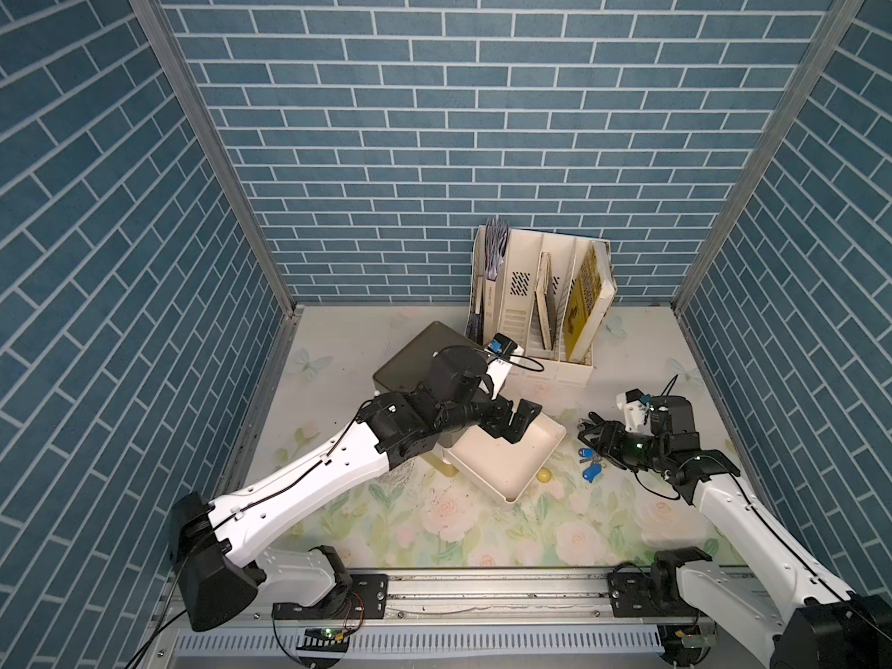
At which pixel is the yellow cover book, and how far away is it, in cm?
(596, 290), 91.6 cm
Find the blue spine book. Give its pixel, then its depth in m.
(494, 257), 0.901 m
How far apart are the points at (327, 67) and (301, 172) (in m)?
0.24
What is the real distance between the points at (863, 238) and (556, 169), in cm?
57.5
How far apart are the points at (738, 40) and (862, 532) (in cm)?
89.7
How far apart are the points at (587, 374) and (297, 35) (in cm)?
92.2
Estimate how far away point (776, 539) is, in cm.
48.0
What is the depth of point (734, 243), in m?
1.03
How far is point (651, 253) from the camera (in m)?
1.14
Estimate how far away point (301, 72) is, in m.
0.79
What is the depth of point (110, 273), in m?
0.65
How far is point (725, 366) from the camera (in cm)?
106.4
